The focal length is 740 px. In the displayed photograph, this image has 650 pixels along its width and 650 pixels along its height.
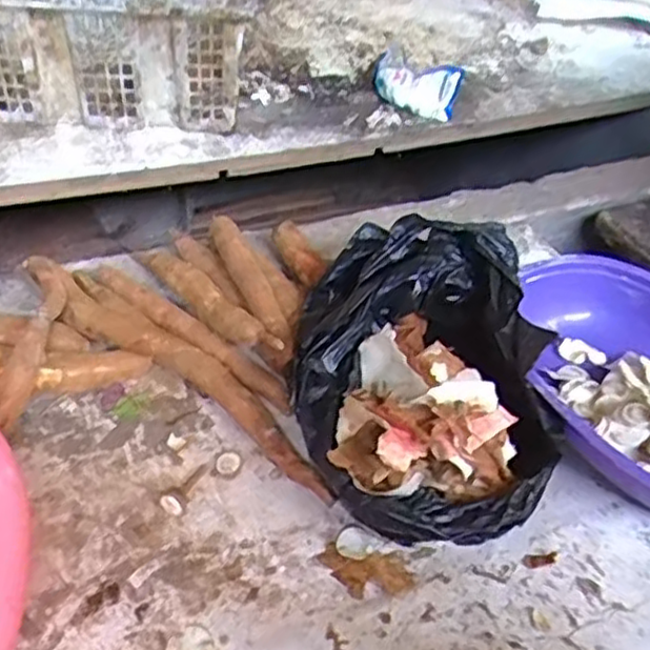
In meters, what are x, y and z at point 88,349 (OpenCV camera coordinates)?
(-0.218, 0.023, 0.686)

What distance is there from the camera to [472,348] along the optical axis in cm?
64.7

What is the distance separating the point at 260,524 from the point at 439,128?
2.047 ft

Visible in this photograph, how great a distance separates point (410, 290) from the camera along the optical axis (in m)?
0.657

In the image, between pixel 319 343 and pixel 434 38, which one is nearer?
pixel 319 343

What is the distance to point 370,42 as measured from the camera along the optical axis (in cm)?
119.2

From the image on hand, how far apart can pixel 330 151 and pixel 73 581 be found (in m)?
0.595

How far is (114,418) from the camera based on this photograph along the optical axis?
650 mm

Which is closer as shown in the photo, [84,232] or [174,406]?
[174,406]

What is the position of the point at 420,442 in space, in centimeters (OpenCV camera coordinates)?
(7.1, 8.7, 55.5)

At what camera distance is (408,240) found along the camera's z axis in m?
0.667

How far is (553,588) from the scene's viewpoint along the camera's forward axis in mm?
547

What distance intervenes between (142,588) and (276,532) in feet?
0.348

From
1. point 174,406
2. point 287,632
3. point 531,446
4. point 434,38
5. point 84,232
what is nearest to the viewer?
point 287,632

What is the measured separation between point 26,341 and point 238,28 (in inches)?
17.01

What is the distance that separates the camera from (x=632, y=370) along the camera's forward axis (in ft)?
2.200

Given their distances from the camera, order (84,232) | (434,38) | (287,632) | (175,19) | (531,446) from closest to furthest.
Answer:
(287,632) < (531,446) < (175,19) < (434,38) < (84,232)

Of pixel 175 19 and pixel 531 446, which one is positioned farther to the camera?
pixel 175 19

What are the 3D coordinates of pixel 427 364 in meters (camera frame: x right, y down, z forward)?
(0.083, 0.032, 0.605)

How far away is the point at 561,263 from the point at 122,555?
1.556ft

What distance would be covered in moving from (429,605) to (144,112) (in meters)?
0.671

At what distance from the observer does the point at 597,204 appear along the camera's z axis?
0.938m

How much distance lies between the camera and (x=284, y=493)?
1.971 feet
